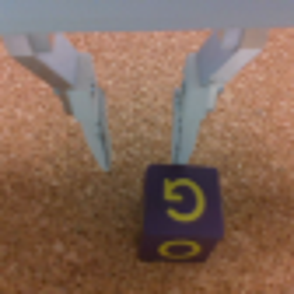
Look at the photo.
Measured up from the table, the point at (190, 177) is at three centimetres.
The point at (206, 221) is three centimetres above the table.
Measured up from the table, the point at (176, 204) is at three centimetres.
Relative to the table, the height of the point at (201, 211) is three centimetres.
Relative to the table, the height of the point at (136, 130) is zero centimetres.
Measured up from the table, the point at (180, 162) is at four centimetres.
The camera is nineteen centimetres above the table.
